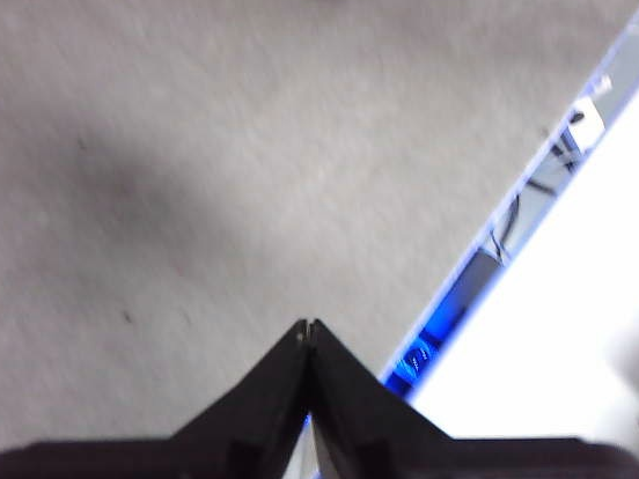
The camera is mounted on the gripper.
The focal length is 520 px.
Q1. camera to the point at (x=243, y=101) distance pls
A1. 37.1 cm

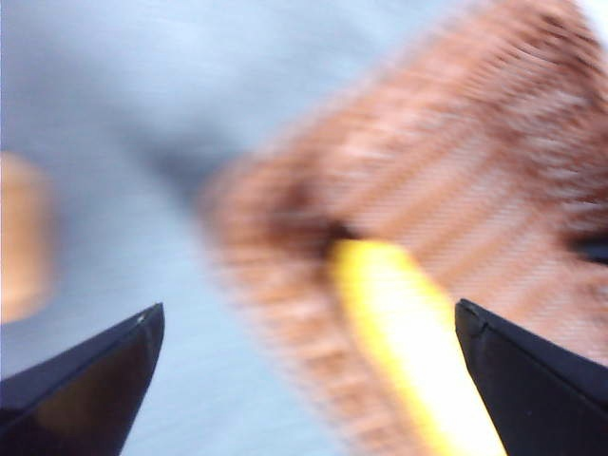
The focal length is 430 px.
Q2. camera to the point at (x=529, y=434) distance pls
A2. 9.6 cm

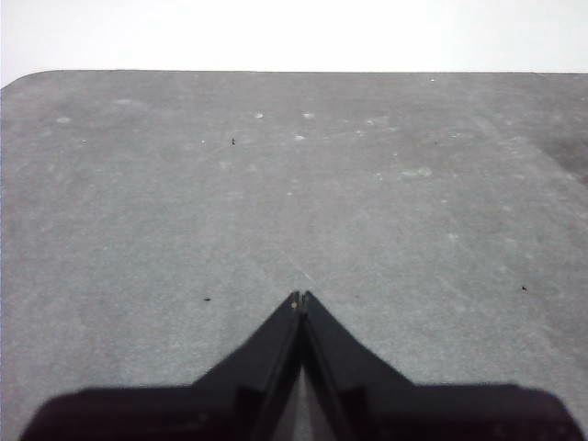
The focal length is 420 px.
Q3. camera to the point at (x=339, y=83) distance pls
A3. 65.1 cm

